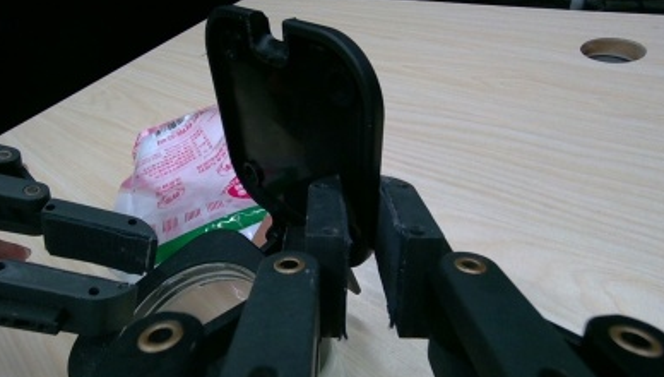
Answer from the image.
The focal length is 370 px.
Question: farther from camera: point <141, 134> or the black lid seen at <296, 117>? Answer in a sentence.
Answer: In this photo, of point <141, 134> and the black lid seen at <296, 117>, the more distant one is point <141, 134>.

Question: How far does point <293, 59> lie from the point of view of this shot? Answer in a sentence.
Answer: The range from the camera to point <293, 59> is 8.0 centimeters.

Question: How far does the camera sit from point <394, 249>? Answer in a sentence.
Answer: The z-distance from the camera to point <394, 249> is 7.7 centimeters.

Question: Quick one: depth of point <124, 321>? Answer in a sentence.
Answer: From where the picture was taken, point <124, 321> is about 12.3 centimeters away.

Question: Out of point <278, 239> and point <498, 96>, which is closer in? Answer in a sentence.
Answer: Out of point <278, 239> and point <498, 96>, closest to the camera is point <278, 239>.

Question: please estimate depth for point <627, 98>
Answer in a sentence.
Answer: Point <627, 98> sits 29.4 centimeters from the camera.

